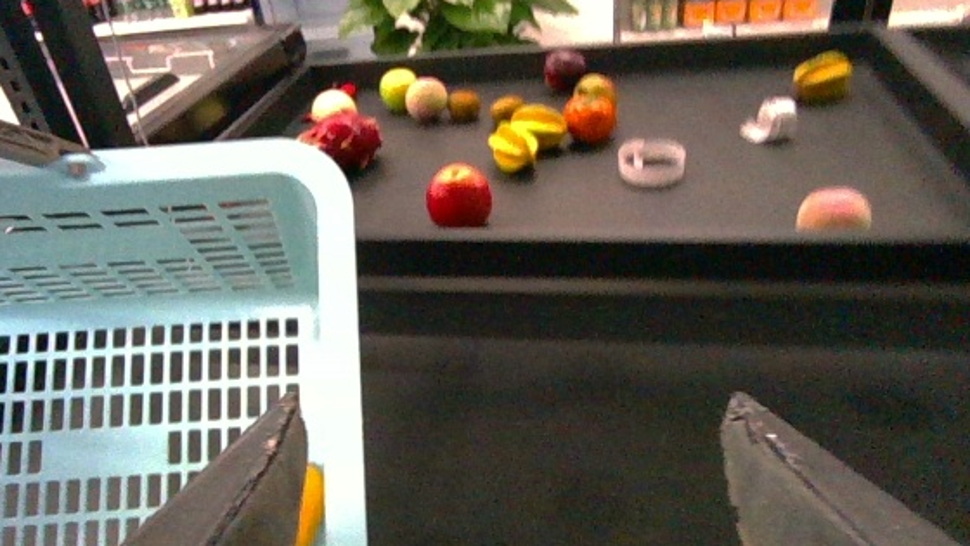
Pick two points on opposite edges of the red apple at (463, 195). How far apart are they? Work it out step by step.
True size ~ 9.3 cm
Edge pixels: (426, 195), (492, 195)
Apparent size = 492 - 426 = 66 px
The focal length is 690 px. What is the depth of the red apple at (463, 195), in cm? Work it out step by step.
Depth = focal length * true size / apparent size = 690 * 9.3 / 66 = 97.2 cm
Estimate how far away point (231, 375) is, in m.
0.49
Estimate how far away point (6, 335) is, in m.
0.49
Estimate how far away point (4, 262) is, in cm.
40.3
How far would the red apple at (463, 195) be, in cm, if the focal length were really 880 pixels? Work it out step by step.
Depth = focal length * true size / apparent size = 880 * 9.3 / 66 = 124.0 cm
